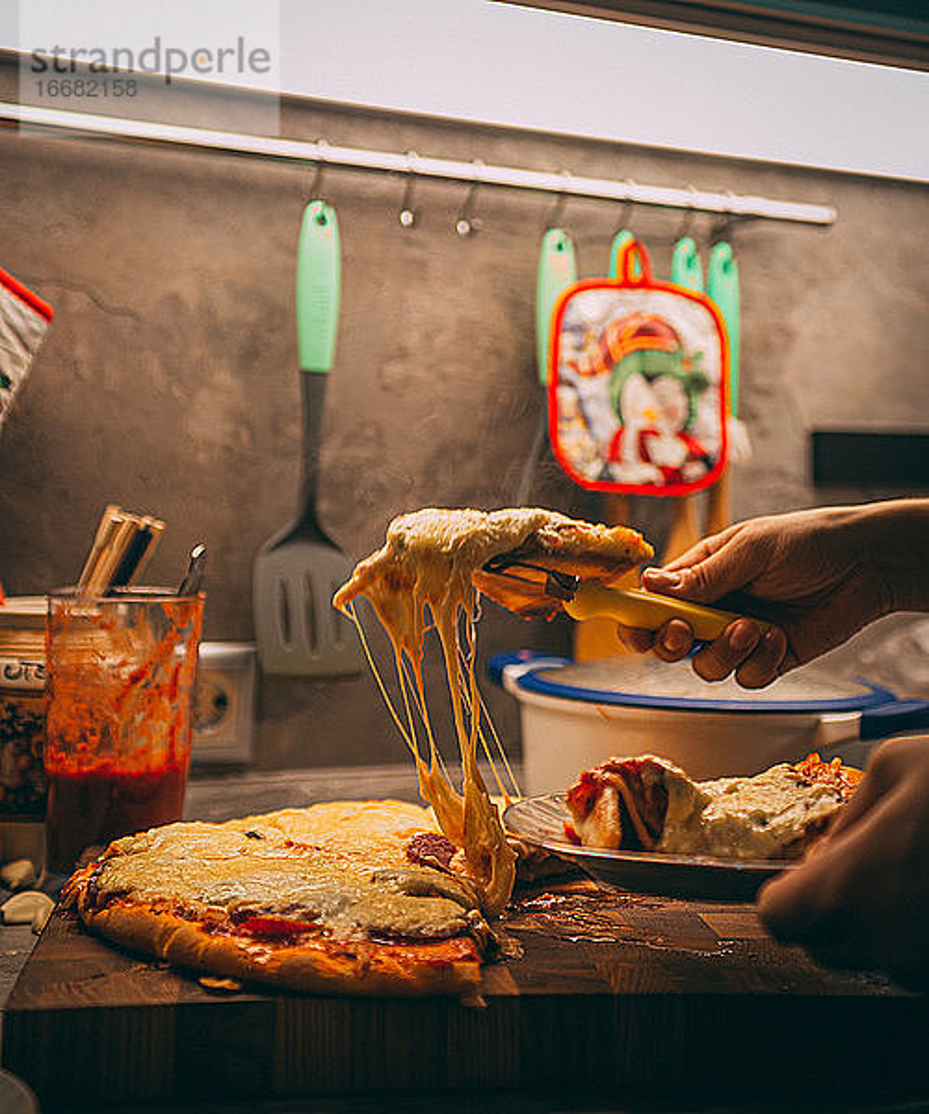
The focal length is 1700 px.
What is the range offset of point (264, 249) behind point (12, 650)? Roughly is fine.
0.3 m.
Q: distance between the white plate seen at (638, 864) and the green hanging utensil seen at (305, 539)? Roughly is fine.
0.5 m.
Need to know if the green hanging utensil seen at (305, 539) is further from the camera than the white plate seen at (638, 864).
Yep.
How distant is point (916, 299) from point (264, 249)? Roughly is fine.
0.6 m.
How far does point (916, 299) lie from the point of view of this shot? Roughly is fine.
1.6 m.
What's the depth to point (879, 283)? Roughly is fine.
1.5 m.
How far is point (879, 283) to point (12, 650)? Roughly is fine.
0.9 m.
